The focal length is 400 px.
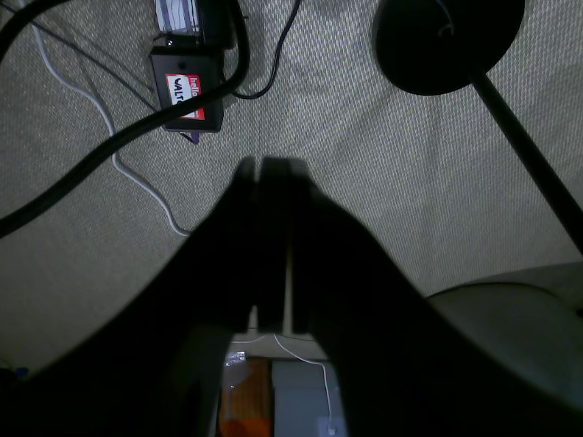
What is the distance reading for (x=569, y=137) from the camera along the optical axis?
763mm

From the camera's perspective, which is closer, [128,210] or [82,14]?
[82,14]

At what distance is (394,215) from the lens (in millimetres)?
894

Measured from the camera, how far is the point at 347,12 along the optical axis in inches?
23.41

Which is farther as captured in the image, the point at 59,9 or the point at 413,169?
the point at 413,169

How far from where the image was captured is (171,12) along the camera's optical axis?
1.831ft

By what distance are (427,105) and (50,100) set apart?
64.1cm

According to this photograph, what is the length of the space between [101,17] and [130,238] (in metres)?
0.484

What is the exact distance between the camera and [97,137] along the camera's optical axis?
28.38 inches

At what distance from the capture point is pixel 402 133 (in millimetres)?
747

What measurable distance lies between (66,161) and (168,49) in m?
0.328

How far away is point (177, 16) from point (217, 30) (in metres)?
0.058

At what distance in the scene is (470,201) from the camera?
877 millimetres

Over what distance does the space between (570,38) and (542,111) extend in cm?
12.7

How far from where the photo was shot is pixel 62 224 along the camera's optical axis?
875 millimetres

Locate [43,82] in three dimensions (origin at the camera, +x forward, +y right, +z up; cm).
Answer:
(64.0, -40.1, 22.1)

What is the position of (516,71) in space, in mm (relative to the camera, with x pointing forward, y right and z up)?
(666, 365, 238)

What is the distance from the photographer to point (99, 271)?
39.01 inches

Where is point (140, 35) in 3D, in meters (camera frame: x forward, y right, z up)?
(0.603, -0.228, 0.276)

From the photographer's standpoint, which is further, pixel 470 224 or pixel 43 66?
pixel 470 224

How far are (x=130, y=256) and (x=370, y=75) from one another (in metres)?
0.672
